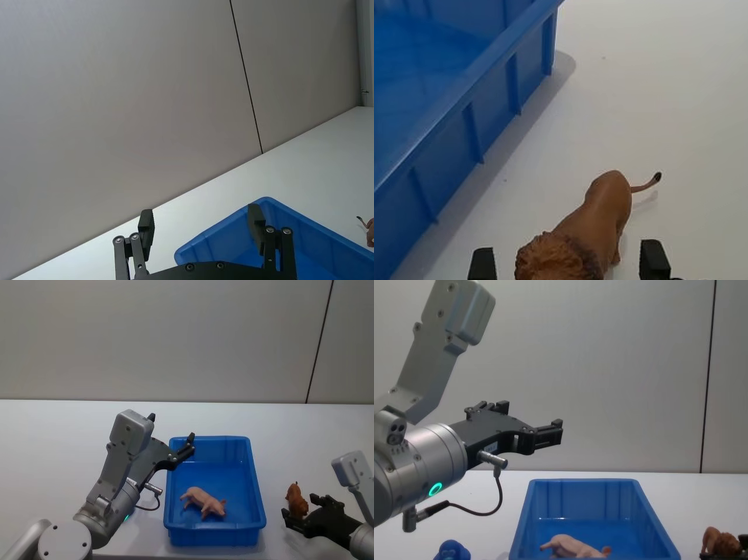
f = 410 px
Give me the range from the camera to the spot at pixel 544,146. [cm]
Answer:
26.2 centimeters
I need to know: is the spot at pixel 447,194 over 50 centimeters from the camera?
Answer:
nope
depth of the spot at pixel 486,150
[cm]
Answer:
25.5 centimeters
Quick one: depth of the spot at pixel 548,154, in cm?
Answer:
25.8 centimeters
